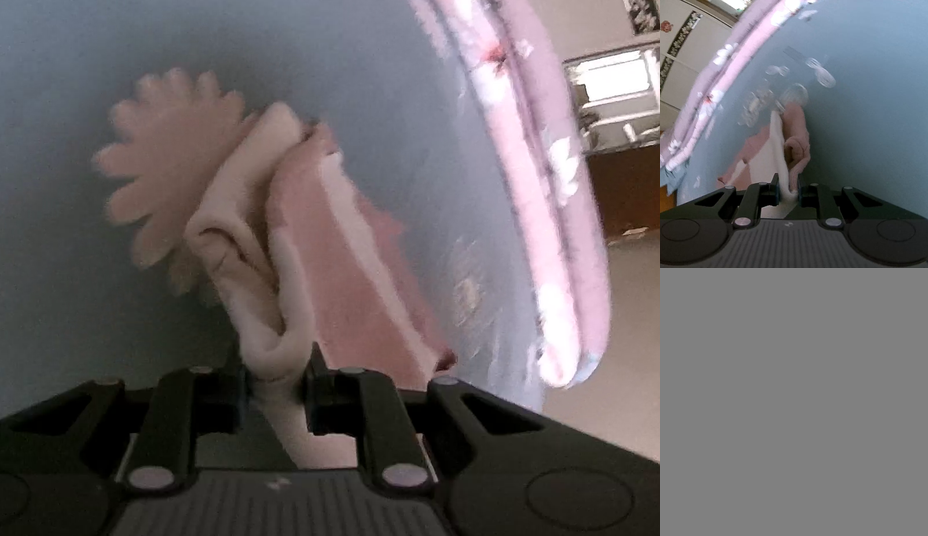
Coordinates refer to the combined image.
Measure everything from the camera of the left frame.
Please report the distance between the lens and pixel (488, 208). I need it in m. 0.742 meters
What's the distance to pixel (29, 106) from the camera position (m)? 0.164 meters
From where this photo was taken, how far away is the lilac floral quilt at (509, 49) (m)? 0.711 meters
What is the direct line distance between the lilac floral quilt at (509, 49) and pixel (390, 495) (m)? 0.861 meters
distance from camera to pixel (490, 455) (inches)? 2.6 inches
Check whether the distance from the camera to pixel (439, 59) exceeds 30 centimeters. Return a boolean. true
